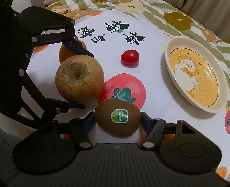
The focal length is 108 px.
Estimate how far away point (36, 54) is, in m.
0.220
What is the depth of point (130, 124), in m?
0.115
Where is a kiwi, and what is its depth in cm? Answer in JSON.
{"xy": [117, 118], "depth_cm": 11.5}
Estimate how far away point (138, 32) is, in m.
0.258
